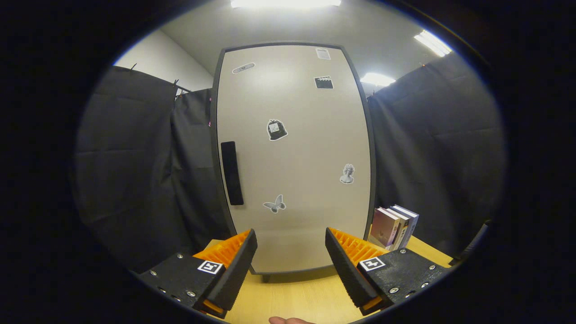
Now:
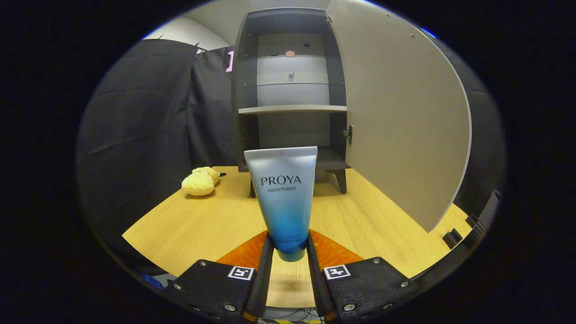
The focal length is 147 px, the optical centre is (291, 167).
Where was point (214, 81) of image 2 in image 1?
[197, 139]
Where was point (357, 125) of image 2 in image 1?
hidden
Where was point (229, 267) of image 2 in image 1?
on the gripper
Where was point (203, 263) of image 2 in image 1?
on the gripper
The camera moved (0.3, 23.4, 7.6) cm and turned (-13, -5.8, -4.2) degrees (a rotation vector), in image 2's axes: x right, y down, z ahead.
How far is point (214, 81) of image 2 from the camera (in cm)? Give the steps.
Match in image 1: (197, 139)
Lens distortion: too large to triangulate
Depth by eye ~ 80.8 cm
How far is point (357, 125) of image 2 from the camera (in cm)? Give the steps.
Match in image 1: hidden, so can't triangulate
Depth by eye ~ 34.2 cm
